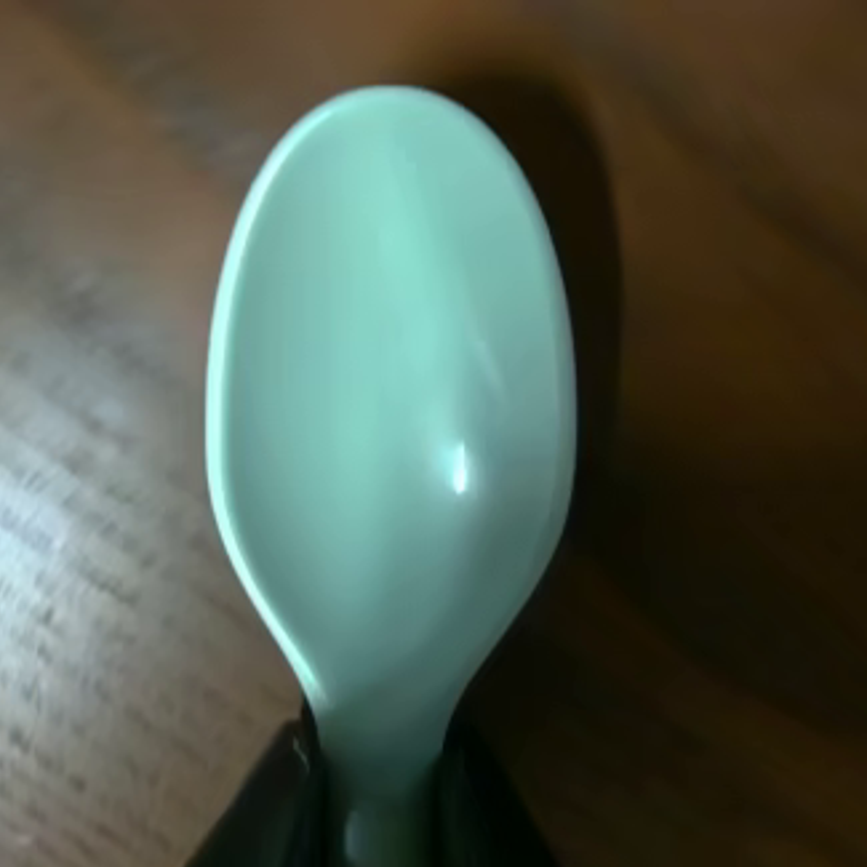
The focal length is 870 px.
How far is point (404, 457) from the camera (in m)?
0.084
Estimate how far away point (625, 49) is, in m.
0.074
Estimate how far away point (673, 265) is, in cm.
7.9
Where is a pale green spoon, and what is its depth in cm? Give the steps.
Pixel: (393, 358)
Endpoints: (220, 524), (561, 524)
Size in the image = 561 - 220 = 341 px
True size: about 3.3 cm
Depth = focal length * true size / size in the image = 870 * 3.3 / 341 = 8.4 cm
